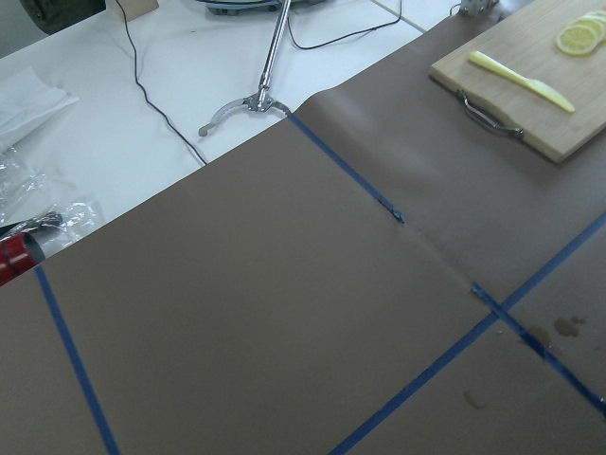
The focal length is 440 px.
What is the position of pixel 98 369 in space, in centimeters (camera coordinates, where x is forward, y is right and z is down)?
(48.4, -22.6, 15.3)

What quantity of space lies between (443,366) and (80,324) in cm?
41.0

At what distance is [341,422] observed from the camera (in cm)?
43.5

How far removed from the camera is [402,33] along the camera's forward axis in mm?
915

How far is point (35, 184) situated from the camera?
30.46 inches

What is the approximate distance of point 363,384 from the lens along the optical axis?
0.45 m

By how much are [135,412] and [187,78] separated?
0.67 metres

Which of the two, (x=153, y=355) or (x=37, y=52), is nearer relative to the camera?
(x=153, y=355)

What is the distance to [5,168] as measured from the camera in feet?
2.56

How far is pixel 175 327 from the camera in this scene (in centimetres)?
50.2

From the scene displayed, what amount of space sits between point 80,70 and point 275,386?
83.7 centimetres

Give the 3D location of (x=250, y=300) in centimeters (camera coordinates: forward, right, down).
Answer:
(51.2, -6.2, 8.2)

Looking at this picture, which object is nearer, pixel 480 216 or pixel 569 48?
pixel 480 216

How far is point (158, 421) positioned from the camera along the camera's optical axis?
45.0 cm

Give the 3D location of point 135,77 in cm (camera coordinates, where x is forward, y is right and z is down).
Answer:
(91.7, -34.9, -31.8)

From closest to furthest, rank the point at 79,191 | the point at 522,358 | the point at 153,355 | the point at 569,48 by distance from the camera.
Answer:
1. the point at 522,358
2. the point at 153,355
3. the point at 569,48
4. the point at 79,191

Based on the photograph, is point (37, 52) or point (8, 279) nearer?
point (8, 279)

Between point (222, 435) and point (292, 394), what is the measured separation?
78 mm

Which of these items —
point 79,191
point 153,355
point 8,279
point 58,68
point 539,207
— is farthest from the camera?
point 58,68

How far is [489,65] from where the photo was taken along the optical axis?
2.140 ft

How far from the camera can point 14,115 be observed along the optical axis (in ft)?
2.69

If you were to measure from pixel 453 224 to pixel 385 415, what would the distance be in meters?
0.24

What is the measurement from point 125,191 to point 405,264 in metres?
0.50
